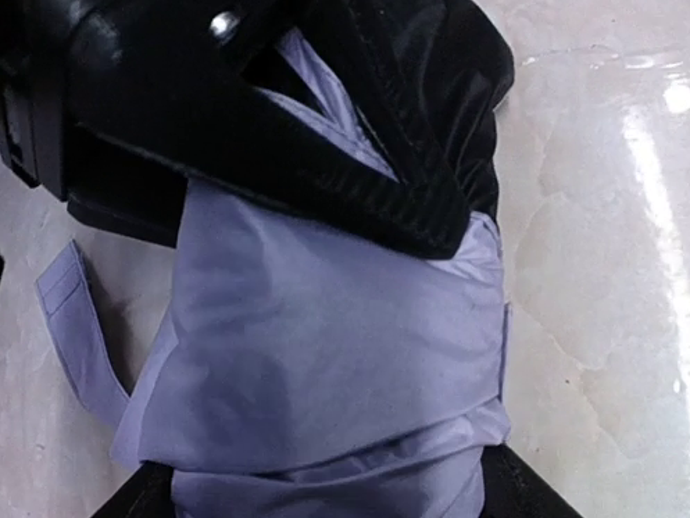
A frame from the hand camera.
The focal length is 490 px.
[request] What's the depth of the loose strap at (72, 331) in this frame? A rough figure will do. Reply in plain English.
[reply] 0.18 metres.
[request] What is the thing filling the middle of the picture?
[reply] A folded bundle of lavender-grey fabric
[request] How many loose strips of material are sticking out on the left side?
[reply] Just one
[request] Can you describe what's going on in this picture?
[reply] A black gripper reaches in from the upper left over a folded bundle of lavender-grey fabric, with some shiny black material near the top. The bundle lies on a glossy, pale, marble-like surface that reflects bright light on the right.
